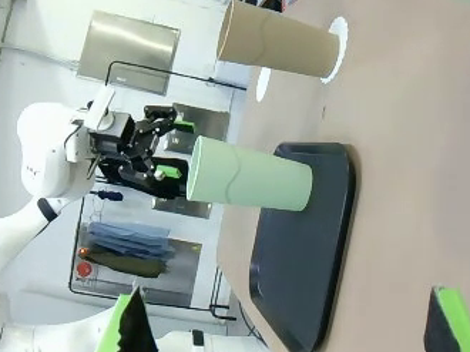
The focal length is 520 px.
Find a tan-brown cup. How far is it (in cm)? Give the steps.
Location: (257, 37)
Endpoints: (274, 69), (284, 15)
Apparent size = √((284 - 274)² + (69 - 15)²) = 55 px
Actual size ≈ 7.3 cm
Depth = focal length × actual size / apparent size = 520 × 7.3 / 55 = 69.0 cm
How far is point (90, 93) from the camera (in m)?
4.286
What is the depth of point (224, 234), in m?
1.195
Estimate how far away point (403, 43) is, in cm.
51.5
